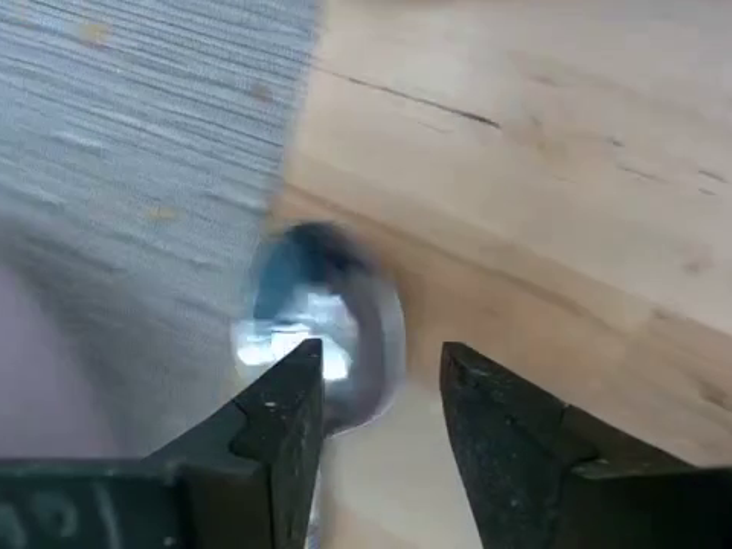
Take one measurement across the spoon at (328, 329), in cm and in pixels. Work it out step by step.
True size ~ 4.5 cm
Edges: (251, 276), (401, 379)
Size in the image = sqrt((401 - 251)**2 + (379 - 276)**2) = 182 px
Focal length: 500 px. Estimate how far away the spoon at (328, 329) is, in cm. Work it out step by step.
Distance = focal length * true size / size in the image = 500 * 4.5 / 182 = 12.4 cm
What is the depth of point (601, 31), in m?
0.095
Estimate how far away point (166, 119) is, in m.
0.129
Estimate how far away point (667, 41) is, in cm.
9.3
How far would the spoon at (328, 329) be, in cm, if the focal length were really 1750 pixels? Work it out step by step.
Distance = focal length * true size / size in the image = 1750 * 4.5 / 182 = 43.3 cm
